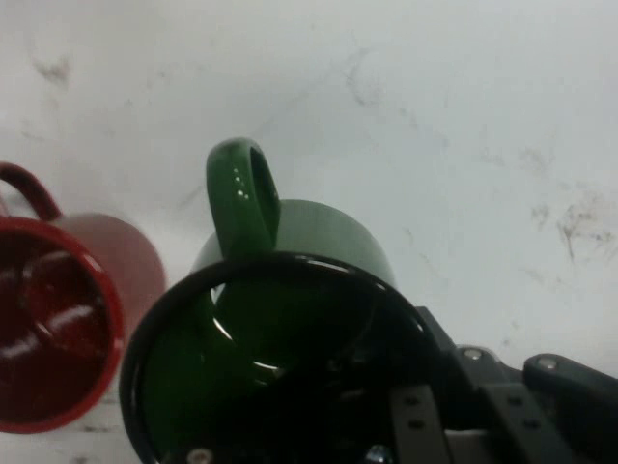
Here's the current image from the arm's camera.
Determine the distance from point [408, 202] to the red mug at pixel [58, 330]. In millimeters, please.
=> 212 millimeters.
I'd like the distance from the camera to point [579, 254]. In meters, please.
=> 0.33 meters.
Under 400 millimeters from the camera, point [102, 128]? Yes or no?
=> Yes.
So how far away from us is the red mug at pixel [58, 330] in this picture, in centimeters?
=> 34 centimeters.
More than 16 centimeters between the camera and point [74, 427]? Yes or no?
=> Yes.
